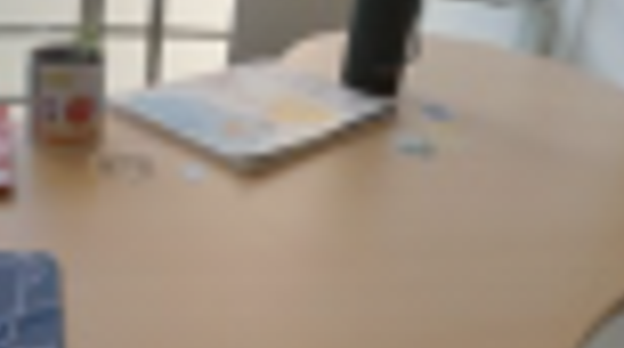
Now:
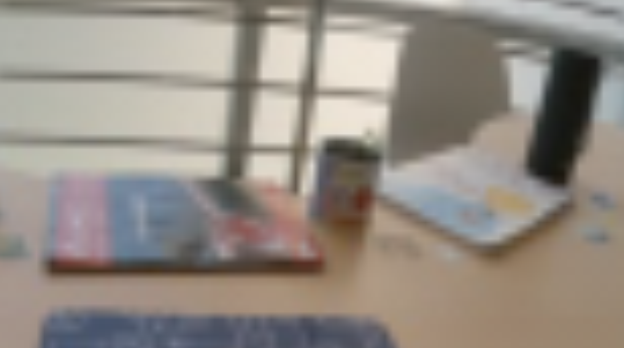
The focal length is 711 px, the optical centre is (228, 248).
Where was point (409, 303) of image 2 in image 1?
[114, 233]
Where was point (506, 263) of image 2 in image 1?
[274, 181]
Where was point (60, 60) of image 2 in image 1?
out of view
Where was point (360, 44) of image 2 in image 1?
out of view
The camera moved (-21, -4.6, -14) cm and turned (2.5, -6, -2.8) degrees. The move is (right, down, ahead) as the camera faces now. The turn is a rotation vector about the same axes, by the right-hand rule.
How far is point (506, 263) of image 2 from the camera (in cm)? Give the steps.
In image 1: (274, 181)
Lens distortion: too large to triangulate
Depth by eye ≈ 76.9 cm
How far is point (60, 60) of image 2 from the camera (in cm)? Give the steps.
In image 1: out of view, so can't triangulate
Depth by eye ≈ 205.7 cm
